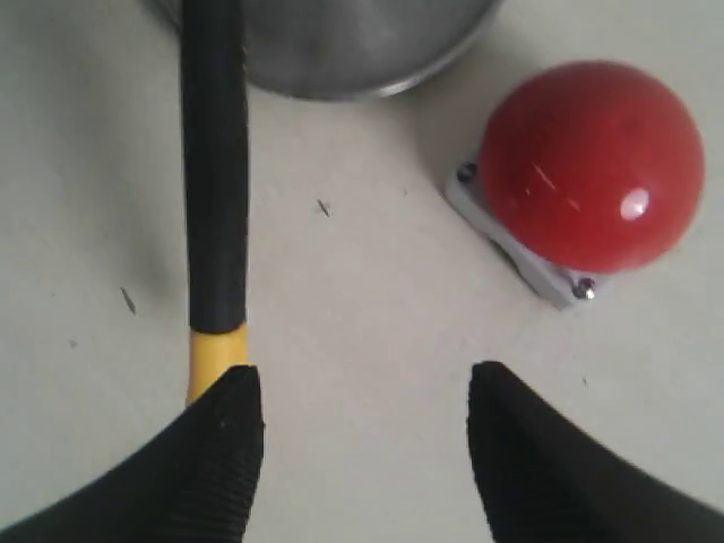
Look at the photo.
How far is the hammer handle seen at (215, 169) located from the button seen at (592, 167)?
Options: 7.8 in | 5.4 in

5.4 in

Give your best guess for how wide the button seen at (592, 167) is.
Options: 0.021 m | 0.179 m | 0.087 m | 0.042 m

0.087 m

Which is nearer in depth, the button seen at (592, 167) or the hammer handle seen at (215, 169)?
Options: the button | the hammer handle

the hammer handle

